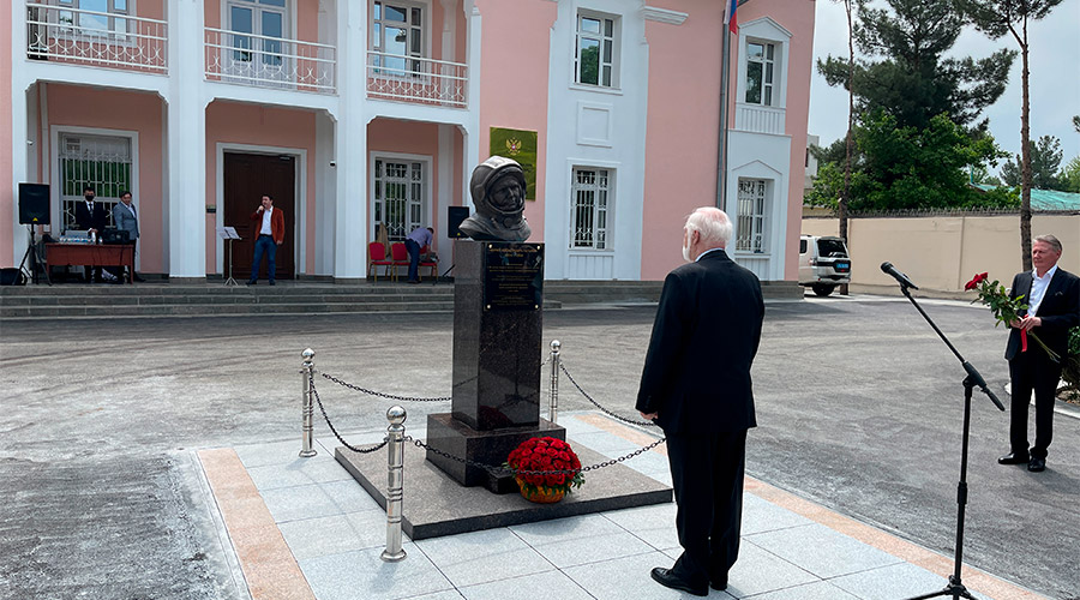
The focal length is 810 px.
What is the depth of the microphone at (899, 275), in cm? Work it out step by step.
Edge pixels: (881, 263), (917, 290)
Physical size across the view ≈ 23.2 cm
Apparent size = √((917 - 881)² + (290 - 263)²) = 45 px
Depth = focal length · physical size / apparent size = 810 · 23.2 / 45 = 417.6 cm
